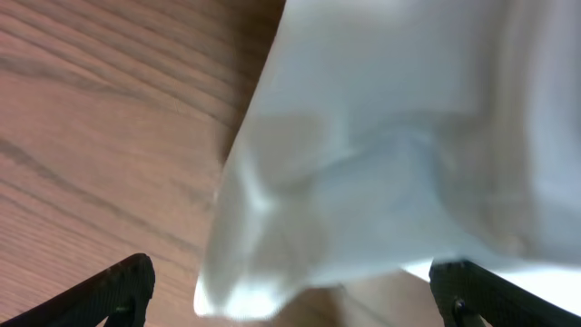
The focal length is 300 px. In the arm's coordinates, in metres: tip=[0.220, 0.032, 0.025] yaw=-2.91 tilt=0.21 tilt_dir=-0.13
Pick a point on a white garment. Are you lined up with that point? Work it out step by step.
White garment: at (404, 163)
Going straight down, the gripper lands at: (307, 210)
Offset right in the image ≈ 0.038 m
Offset up in the image ≈ 0.025 m
Image right, in the arm's axes = (cos(yaw), sin(yaw)) = (cos(-2.91), sin(-2.91)) = (-0.973, -0.230)
Image up, in the arm's axes = (-sin(yaw), cos(yaw)) = (0.230, -0.973)
Move = offset right × image right + offset up × image up = 0.038 × (-0.973, -0.230) + 0.025 × (0.230, -0.973) = (-0.031, -0.033) m
New position = tip + move = (0.220, 0.032) + (-0.031, -0.033) = (0.189, -0.001) m
Distance to move = √((-0.031)² + (-0.033)²) = 0.045 m
Lined up (within 0.02 m)? 0.045 ≥ 0.02, so no
